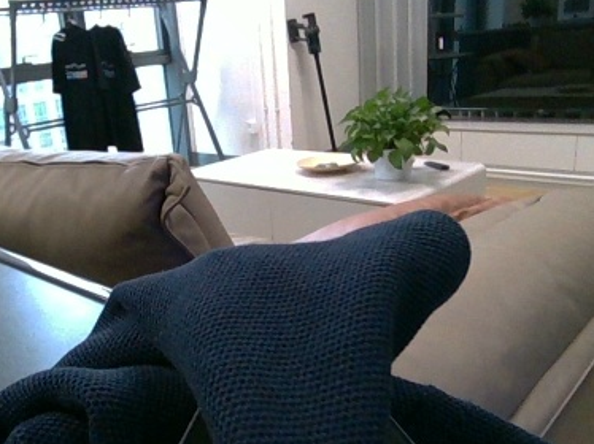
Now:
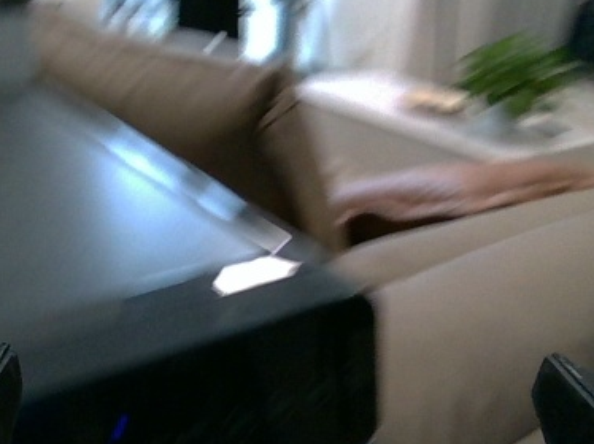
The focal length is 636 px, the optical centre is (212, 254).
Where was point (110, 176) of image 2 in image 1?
[18, 295]
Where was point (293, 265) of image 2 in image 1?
hidden
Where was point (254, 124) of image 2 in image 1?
[158, 213]
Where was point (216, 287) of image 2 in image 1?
hidden
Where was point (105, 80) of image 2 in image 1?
[2, 206]
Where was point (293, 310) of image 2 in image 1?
hidden
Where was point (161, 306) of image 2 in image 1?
hidden
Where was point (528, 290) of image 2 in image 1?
[448, 316]
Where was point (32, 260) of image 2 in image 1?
out of view
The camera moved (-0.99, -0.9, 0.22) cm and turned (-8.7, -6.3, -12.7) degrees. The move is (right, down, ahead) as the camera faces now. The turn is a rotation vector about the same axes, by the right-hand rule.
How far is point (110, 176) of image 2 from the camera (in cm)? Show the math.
Same point in image 1: (18, 295)
Lens distortion: small
Without the rotation = (18, 295) rotated by (8.7, 6.3, 12.7) degrees = (97, 164)
Shift in x = 97 - 110 = -13 px
Pixels from centre = 97 - 212 = -115 px
Depth = (focal length * move right - pixels from centre * move ahead) / shift = (636 * (-0.99) - (-115) * 0.22) / (-13) = (-629.64 - (-25.3)) / (-13) = -604.34 / (-13) = 46.5 cm
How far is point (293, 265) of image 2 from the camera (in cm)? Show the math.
Same point in image 1: hidden, so can't triangulate
Estimated depth ≈ 32.8 cm
